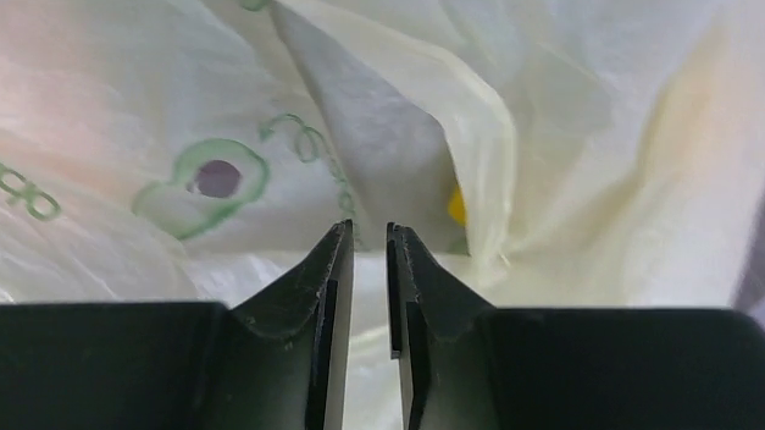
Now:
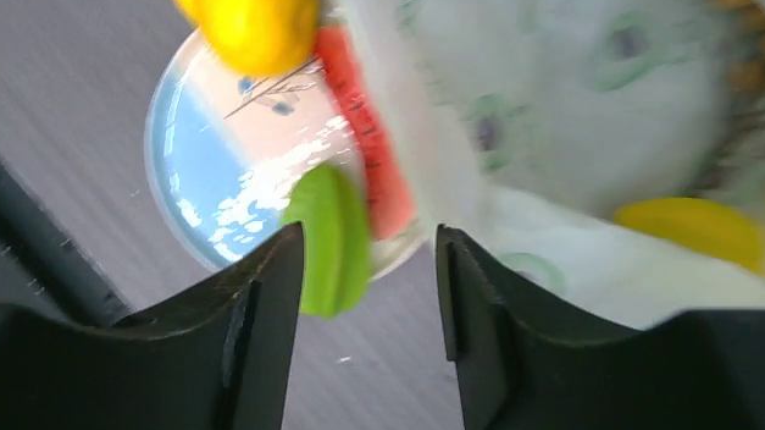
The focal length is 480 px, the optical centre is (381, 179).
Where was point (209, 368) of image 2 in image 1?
on the gripper
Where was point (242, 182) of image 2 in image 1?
out of view
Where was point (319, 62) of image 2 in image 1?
out of view
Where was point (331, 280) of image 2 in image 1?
out of view
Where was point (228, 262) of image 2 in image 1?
out of view
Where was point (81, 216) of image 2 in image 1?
out of view
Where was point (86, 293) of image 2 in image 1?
out of view
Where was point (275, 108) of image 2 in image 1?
out of view
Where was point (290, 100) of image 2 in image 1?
out of view
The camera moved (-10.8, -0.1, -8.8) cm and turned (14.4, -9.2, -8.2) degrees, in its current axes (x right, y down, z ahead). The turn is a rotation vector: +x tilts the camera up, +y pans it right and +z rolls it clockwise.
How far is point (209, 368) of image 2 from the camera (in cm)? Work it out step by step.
Match in image 1: it moves with the camera, so can't triangulate
Estimated depth ≈ 6.7 cm
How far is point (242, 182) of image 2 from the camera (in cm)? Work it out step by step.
Match in image 1: out of view, so can't triangulate
Estimated depth ≈ 33.3 cm
